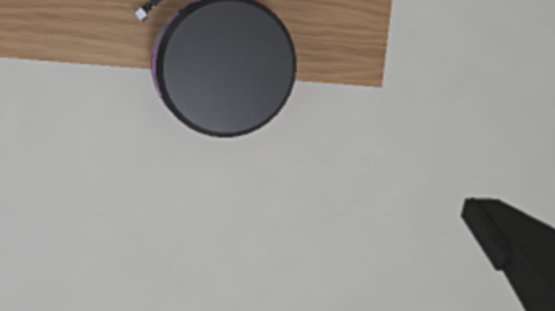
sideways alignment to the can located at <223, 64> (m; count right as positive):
0.041
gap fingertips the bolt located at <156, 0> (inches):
11.9
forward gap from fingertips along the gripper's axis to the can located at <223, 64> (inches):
10.0
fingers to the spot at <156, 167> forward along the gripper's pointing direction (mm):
259
